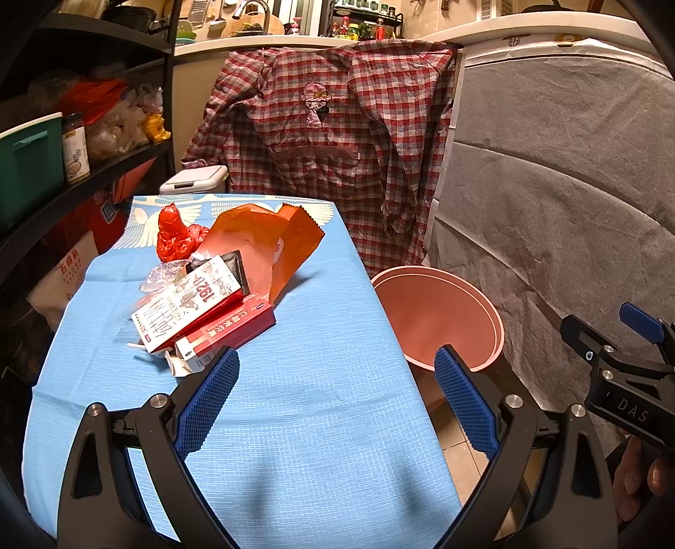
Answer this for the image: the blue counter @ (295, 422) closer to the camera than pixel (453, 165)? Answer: yes
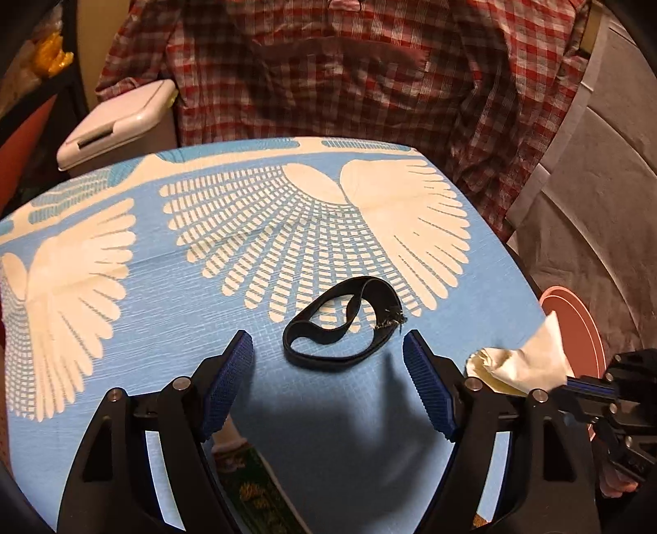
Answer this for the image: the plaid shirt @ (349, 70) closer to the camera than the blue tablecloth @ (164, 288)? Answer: no
